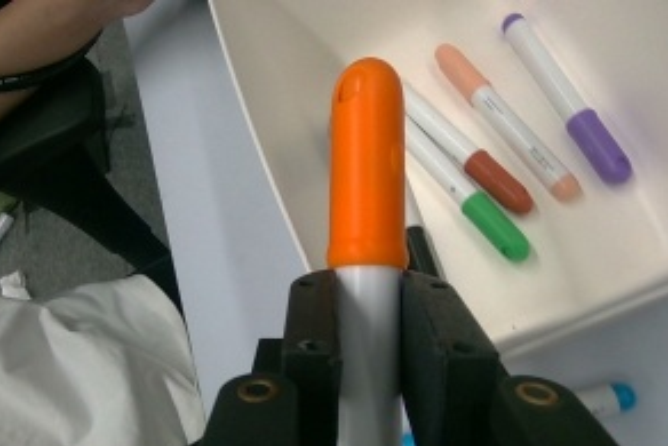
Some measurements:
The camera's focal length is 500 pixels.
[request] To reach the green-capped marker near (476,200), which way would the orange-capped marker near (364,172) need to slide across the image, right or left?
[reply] right
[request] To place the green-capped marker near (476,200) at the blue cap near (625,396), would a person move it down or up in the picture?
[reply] down
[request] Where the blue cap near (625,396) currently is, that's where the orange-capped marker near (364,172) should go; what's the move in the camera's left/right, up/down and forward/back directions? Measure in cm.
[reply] 15 centimetres to the right; 8 centimetres down; 15 centimetres forward
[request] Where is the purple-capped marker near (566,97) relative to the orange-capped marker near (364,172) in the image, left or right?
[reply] right
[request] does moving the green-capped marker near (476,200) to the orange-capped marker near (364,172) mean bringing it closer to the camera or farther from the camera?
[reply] closer
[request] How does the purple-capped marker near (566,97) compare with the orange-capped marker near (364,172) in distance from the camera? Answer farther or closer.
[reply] farther
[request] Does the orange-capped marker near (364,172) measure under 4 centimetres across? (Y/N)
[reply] Y
